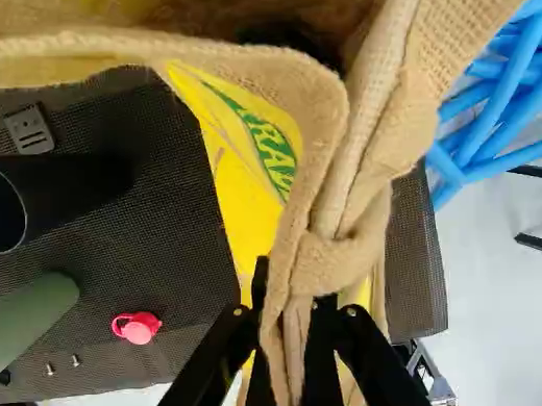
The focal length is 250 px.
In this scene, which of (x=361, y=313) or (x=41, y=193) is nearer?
(x=361, y=313)

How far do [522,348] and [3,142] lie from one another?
200.3 centimetres

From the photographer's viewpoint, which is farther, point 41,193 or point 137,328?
point 137,328

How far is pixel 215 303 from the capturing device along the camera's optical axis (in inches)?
17.13

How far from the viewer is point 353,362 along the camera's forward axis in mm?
117

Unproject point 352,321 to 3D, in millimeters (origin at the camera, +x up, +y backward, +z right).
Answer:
(-56, -116, 39)

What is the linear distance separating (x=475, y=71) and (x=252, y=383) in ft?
3.434

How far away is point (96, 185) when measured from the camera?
316 mm

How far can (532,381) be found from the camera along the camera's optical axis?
118.4cm

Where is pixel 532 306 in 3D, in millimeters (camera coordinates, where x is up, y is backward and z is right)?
(-497, -1071, 1247)

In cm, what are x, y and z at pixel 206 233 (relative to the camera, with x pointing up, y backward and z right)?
(-4.8, -40.1, -9.9)

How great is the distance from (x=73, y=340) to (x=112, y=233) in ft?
0.810

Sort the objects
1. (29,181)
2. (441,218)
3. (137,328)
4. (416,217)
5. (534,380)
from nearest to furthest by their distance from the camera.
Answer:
(29,181), (416,217), (137,328), (441,218), (534,380)

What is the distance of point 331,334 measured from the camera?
0.372 feet

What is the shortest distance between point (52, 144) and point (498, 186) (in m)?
1.370

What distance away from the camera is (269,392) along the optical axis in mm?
90

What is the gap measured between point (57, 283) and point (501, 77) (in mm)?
1210

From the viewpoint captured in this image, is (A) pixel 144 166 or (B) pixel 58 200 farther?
(A) pixel 144 166

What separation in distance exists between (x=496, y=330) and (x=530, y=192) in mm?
698

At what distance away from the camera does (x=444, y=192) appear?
0.907 metres

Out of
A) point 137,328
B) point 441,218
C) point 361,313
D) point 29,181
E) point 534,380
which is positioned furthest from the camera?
point 534,380

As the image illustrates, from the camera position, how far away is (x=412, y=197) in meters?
0.358

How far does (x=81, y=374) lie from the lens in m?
0.505
